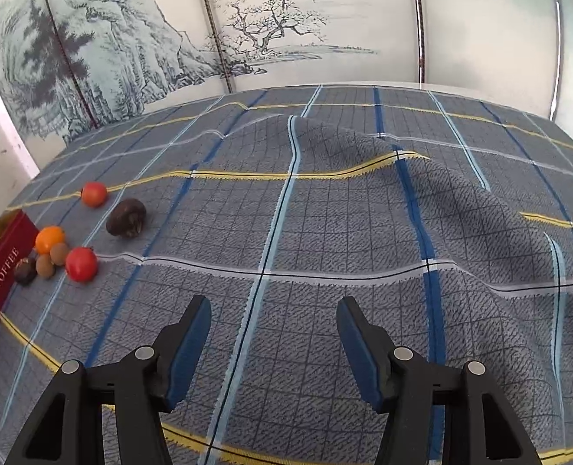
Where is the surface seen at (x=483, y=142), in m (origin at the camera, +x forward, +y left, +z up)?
(0.250, -0.245, 0.109)

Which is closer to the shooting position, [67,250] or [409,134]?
[67,250]

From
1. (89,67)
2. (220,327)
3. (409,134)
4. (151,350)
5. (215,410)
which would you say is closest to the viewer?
(151,350)

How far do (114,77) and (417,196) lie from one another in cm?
83.7

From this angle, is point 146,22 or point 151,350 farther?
point 146,22

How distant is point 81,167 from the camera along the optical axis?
405 millimetres

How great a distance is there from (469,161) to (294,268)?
218 millimetres

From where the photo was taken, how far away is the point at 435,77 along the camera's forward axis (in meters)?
0.50

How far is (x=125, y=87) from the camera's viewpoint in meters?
0.60

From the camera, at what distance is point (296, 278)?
0.16 metres

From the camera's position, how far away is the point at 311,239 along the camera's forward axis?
7.26 inches

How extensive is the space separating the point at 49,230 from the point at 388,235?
1.067ft

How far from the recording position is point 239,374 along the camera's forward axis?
0.12 m

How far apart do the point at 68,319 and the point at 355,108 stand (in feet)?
1.38

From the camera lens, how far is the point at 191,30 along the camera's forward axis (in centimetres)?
50.3

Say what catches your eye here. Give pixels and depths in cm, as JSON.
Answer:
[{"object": "rumpled plaid bedspread", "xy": [314, 240], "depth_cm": 18.2}]

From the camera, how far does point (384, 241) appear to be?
0.538ft

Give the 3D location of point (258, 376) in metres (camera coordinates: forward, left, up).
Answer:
(0.122, 0.013, -0.074)
